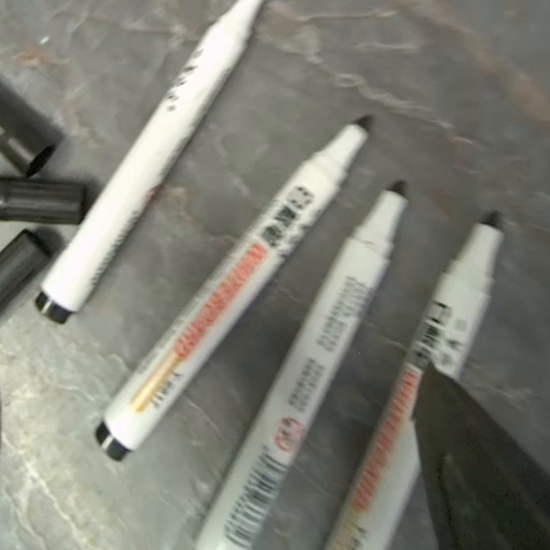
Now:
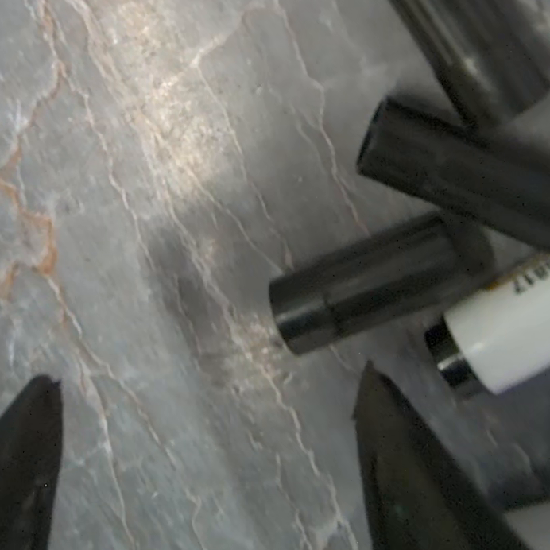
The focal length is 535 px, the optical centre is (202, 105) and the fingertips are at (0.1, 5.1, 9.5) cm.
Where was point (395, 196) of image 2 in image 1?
[1, 227]
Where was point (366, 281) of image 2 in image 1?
out of view
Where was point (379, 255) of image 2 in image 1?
out of view
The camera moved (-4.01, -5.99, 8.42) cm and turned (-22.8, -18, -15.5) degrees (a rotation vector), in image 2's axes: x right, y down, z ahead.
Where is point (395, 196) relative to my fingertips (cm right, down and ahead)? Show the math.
Same point in image 1: (1, 227)
Lens distortion: small
With the camera's turn undone = (1, 227) rotated by (22.8, 18, 15.5) degrees = (182, -22)
Shift in y = -22 - 196 = -218 px
Pixels from centre = -22 - 105 = -127 px
Depth = (focal length · move down - pixels from centre · move ahead) / shift = (535 · (-5.99) - (-127) · 8.42) / (-218) = (-3204.65 - (-1069.34)) / (-218) = -2135.31 / (-218) = 9.8 cm
Right of the camera ≈ 3.5 cm
Down from the camera ≈ 1.5 cm
Offset = (right, down, depth) - fingertips = (3.5, 1.5, 9.8) - (0.1, 5.1, 9.5) = (3.4, -3.6, 0.3) cm
Would closing now pinch that exact spot? no
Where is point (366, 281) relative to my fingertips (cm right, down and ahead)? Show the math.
Same point in image 1: out of view, so can't triangulate
Estimated depth ≈ 9.4 cm
Right of the camera ≈ 2.9 cm
Down from the camera ≈ 2.9 cm
Offset = (right, down, depth) - fingertips = (2.9, 2.9, 9.4) - (0.1, 5.1, 9.5) = (2.8, -2.2, -0.1) cm
Would closing now pinch that exact spot? no
